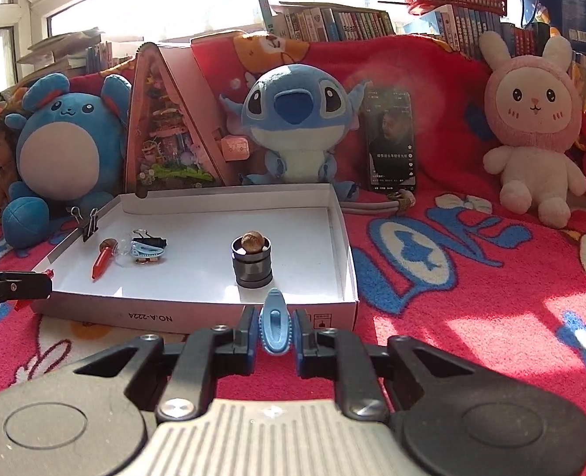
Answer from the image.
- So how far away from us is the black binder clip at [155, 242] in this picture (mm)? Roughly is fine.
= 331
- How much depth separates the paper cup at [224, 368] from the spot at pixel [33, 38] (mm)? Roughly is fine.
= not in frame
- Camera-to-shallow white box at [191, 314] range (mm)? Roughly is fine.
= 221
- Point to the phone, then give the depth in mm.
= [392, 140], 465 millimetres
